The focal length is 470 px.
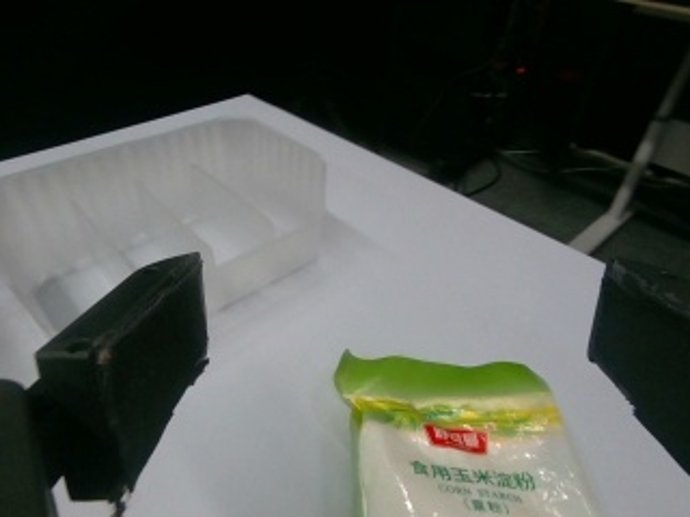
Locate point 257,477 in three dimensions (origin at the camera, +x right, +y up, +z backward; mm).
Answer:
(-52, -129, -275)

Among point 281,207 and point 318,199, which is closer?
point 318,199

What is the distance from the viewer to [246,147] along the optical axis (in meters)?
0.455

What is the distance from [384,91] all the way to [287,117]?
3.859 ft

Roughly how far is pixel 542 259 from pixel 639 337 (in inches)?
15.67

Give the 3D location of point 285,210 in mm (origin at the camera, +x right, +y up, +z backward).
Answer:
(-56, 46, -442)

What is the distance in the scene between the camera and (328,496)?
0.881ft

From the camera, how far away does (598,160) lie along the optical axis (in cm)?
203.4

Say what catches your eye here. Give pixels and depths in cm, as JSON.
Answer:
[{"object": "pouch", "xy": [460, 446], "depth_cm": 27.5}]

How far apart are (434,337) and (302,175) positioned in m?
0.178

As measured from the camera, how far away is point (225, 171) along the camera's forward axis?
46.7cm

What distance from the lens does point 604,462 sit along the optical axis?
0.293 metres

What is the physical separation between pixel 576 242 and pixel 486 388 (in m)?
1.420

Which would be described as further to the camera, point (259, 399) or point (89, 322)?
point (259, 399)

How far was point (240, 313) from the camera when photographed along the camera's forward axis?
0.374 meters

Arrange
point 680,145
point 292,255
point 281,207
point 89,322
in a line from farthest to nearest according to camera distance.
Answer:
point 680,145 → point 281,207 → point 292,255 → point 89,322

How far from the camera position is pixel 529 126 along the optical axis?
2116 millimetres

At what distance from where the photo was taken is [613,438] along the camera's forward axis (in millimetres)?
306
